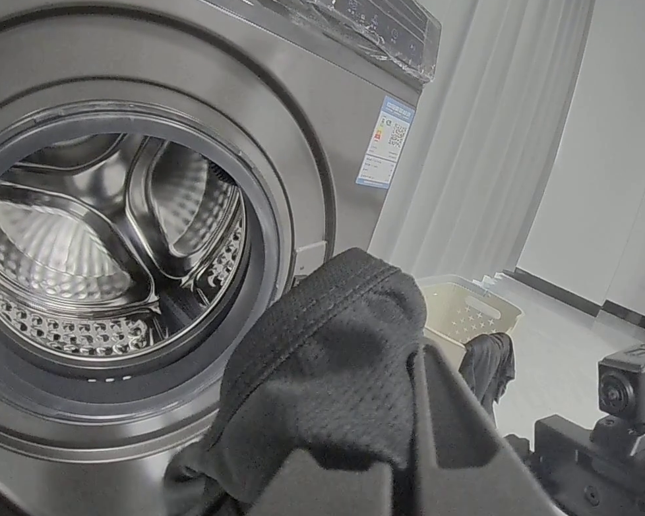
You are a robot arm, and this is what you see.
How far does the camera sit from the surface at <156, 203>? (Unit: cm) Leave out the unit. 58.4
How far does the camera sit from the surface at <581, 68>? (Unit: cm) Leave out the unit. 174.7
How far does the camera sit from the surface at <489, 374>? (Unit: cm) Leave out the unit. 66.9
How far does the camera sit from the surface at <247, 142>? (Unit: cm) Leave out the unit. 31.4
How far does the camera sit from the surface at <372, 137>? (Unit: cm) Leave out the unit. 39.0
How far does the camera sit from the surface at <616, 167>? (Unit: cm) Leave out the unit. 172.3
